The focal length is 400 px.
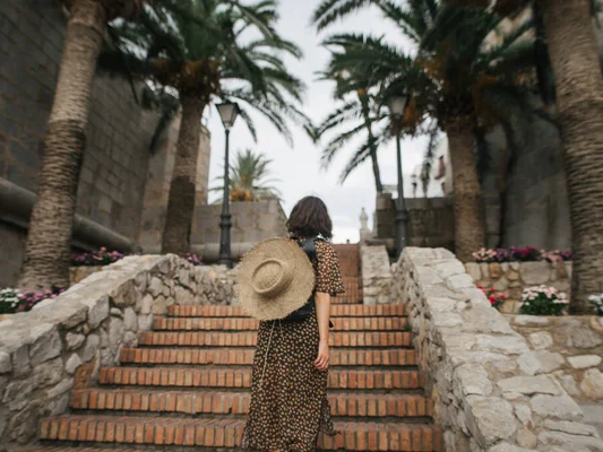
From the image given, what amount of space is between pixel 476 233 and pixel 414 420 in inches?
303

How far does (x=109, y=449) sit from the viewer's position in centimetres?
292

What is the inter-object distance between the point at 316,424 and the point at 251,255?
1083mm

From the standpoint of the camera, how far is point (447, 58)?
382 inches

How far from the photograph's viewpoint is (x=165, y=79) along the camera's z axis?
10.5 m

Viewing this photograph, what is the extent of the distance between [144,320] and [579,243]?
5977 millimetres

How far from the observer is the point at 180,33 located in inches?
419

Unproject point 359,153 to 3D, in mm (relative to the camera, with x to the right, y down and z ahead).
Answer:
(2005, -2543, 14062)

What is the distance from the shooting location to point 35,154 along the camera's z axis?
29.8 feet

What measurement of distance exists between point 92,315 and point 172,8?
7.55 metres

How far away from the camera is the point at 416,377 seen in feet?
11.7

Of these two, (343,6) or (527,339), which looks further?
(343,6)

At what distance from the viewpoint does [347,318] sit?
15.4 feet

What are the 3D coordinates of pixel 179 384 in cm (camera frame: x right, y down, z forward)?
(-113, 147, 370)

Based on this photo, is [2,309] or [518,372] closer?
[518,372]

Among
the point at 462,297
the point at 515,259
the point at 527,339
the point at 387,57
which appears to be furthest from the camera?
the point at 387,57

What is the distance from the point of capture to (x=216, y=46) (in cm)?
1070

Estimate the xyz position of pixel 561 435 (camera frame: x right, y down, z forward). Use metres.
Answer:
(1.31, 1.06, 2.05)

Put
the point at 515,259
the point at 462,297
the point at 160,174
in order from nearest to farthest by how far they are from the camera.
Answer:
the point at 462,297
the point at 515,259
the point at 160,174

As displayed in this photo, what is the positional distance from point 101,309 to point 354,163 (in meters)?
11.5

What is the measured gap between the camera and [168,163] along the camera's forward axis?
47.0 ft

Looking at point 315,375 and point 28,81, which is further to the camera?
point 28,81

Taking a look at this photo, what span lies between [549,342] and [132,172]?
12.3m
